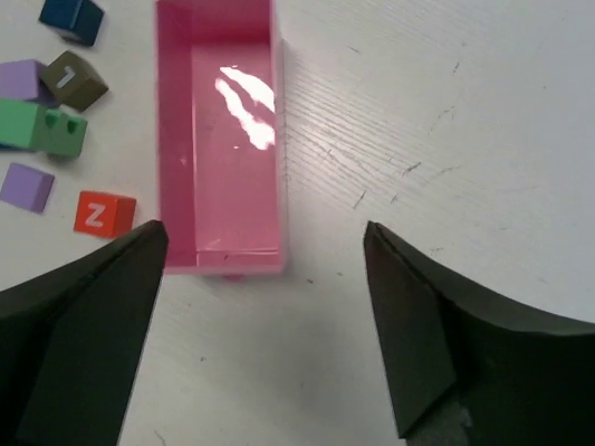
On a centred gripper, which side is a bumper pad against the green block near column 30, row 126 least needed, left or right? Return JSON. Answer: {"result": "right"}
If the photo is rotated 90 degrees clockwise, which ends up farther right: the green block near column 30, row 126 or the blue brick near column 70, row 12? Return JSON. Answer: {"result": "the blue brick"}
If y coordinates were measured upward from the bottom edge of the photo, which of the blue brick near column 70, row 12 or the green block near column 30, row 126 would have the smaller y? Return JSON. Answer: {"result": "the green block"}
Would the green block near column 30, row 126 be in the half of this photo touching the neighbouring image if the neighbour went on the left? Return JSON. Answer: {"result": "yes"}
